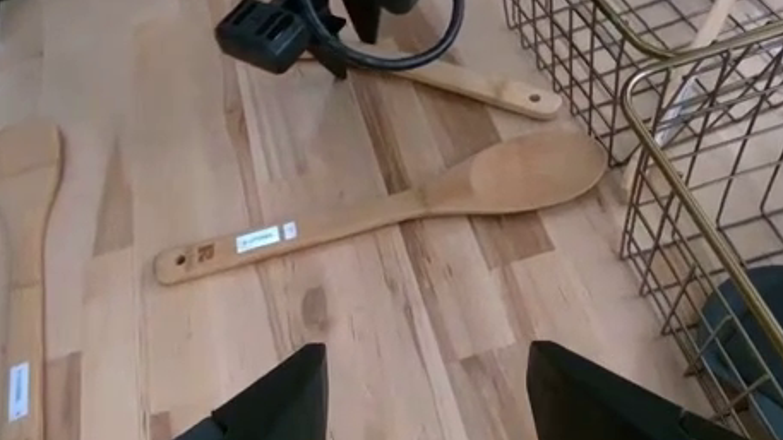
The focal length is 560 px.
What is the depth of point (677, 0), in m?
0.430
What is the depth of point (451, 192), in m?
0.369
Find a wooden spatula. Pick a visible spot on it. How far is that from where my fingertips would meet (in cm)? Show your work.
Where the fingertips would meet: pixel (437, 362), depth ≈ 10.9 cm
Wooden spatula: pixel (542, 166), depth ≈ 37.0 cm
Ahead = object depth - fingertip depth = 37.0 - 10.9 = 26.1 cm
Right of the fingertips ≈ 9.5 cm
Down from the fingertips ≈ -8.6 cm
Straight-line distance = sqrt(ahead^2 + right^2 + down^2) = sqrt(26.1^2 + 9.5^2 + (-8.6)^2) = 29.1 cm
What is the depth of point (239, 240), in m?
0.375
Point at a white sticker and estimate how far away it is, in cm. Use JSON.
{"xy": [21, 370], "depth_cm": 35.2}
